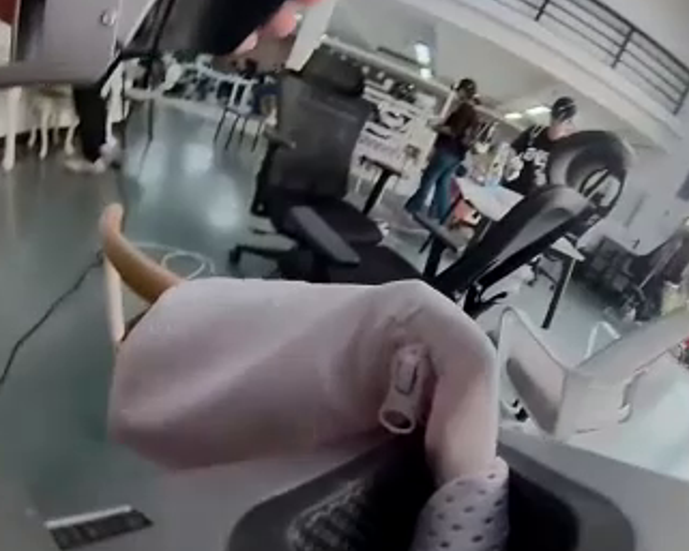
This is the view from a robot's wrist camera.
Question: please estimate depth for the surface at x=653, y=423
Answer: 1.573 meters

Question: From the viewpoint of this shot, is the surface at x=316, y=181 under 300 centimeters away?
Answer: yes

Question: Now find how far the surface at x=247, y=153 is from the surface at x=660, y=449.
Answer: 5.084 meters

